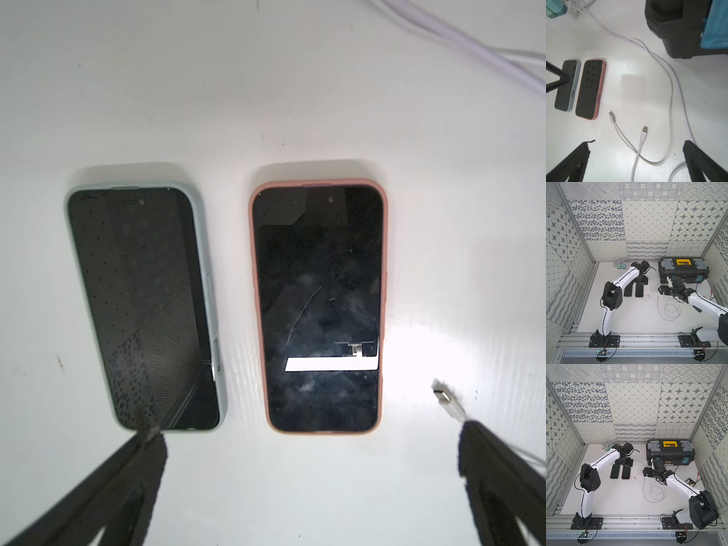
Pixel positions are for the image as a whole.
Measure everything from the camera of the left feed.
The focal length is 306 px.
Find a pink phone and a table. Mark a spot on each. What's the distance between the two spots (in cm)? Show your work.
Pink phone: at (318, 307), depth ≈ 17.1 cm
Table: at (495, 237), depth ≈ 15.5 cm
Difference in the image plane ≈ 9.7 cm
Depth difference = 17.1 − 15.5 = 1.6 cm
Straight-line distance = √(difference in the image plane² + depth difference²) = √(9.7² + 1.6²) = 9.8 cm
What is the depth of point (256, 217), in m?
0.159
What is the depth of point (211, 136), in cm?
15.1
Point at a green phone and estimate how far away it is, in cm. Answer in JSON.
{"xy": [143, 307], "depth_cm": 17.9}
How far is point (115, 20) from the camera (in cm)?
14.0
